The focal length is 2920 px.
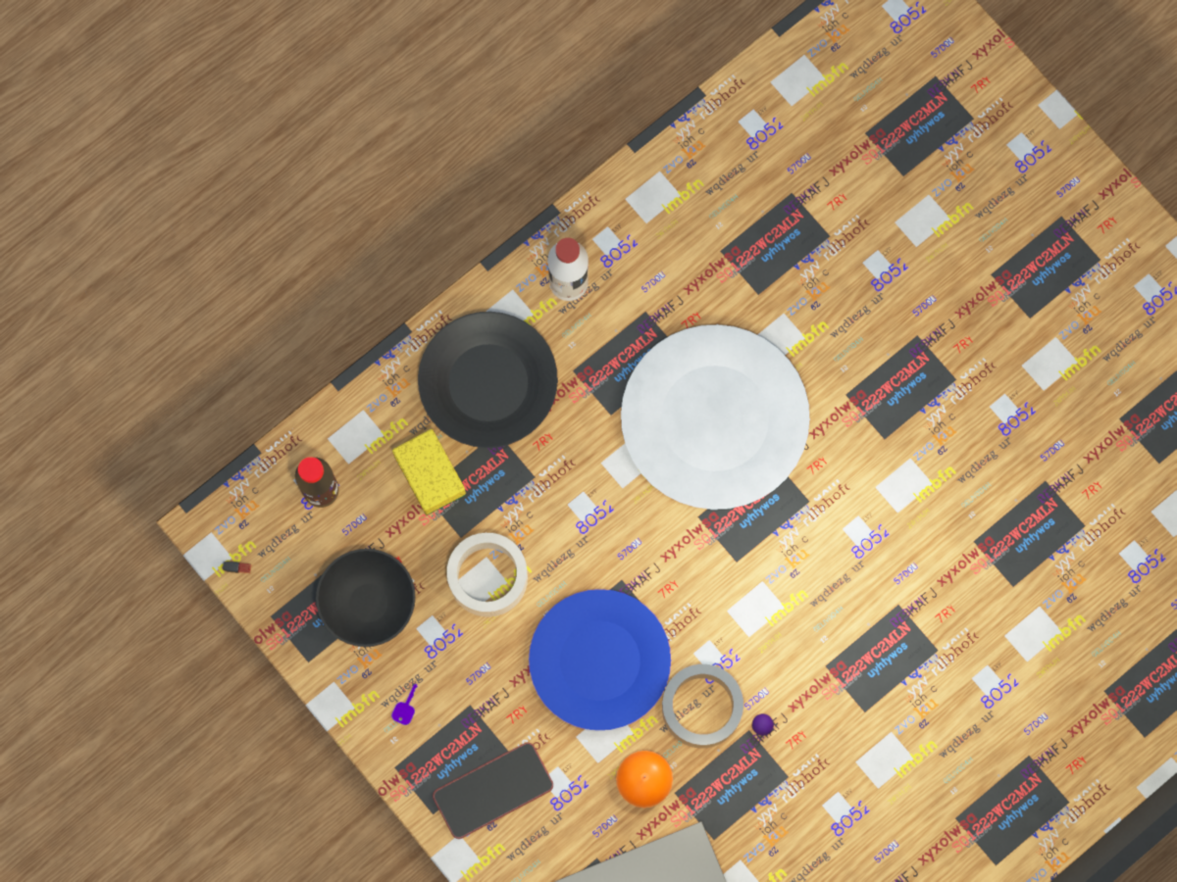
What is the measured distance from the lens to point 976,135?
3.82 meters

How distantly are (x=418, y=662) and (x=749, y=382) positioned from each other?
557 mm

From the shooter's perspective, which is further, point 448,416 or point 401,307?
point 401,307

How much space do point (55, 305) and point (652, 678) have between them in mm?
1335

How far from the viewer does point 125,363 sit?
449.2cm

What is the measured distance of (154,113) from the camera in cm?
457.1

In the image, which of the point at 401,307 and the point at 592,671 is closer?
the point at 592,671

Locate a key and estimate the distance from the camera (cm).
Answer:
(404, 710), 367.3 cm

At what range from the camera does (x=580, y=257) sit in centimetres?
365.0

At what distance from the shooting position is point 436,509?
3717 millimetres

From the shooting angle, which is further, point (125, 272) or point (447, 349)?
point (125, 272)

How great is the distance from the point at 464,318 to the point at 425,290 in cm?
77.1

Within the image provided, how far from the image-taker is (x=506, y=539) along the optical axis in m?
3.67

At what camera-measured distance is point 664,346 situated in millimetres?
3754

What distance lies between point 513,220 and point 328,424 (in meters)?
0.88

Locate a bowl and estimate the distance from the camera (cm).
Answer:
(365, 598), 370.0 cm

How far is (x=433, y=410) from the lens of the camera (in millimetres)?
3732

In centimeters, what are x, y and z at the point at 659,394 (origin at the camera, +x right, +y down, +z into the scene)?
(9.1, -6.0, 374.9)

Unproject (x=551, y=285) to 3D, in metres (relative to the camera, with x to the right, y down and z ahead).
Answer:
(-0.047, -0.200, 3.751)
